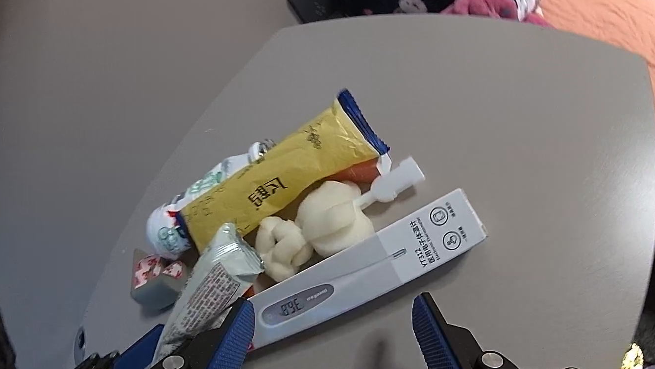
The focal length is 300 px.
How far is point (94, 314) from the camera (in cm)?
31.1
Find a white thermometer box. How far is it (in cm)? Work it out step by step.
Position in the image: (441, 230)
Opposite edges: (348, 248), (374, 298)
Size in pixels = √((374 − 348)² + (298 − 248)²) = 56 px
Actual size ≈ 2.6 cm
Distance = focal length × actual size / size in pixels = 300 × 2.6 / 56 = 13.9 cm
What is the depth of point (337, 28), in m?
0.33
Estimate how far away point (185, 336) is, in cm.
14.5
